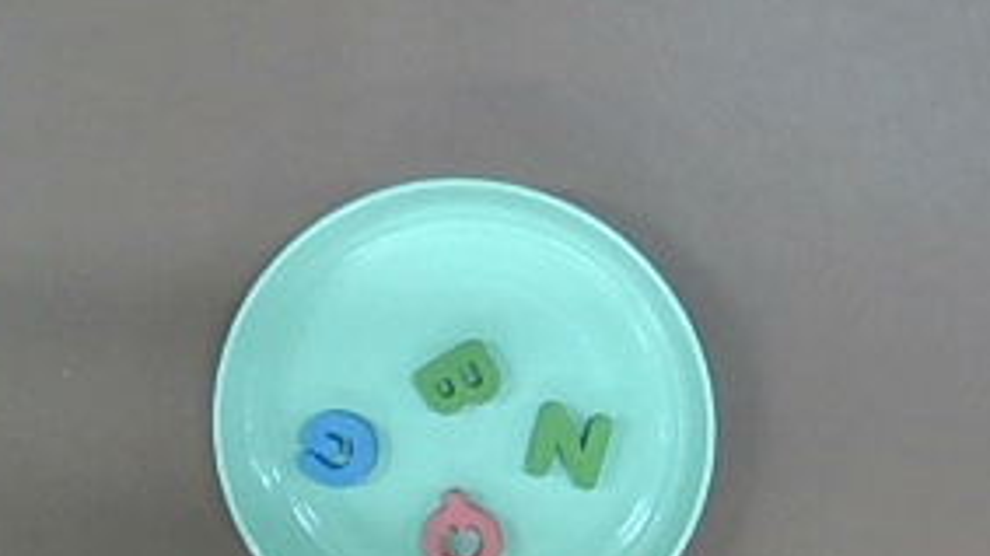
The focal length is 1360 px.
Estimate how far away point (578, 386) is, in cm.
55.3
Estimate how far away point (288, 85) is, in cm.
53.5
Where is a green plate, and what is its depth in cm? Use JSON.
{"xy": [519, 358], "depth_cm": 55.1}
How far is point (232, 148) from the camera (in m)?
0.540
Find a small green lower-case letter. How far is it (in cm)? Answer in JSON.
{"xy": [557, 438], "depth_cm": 55.4}
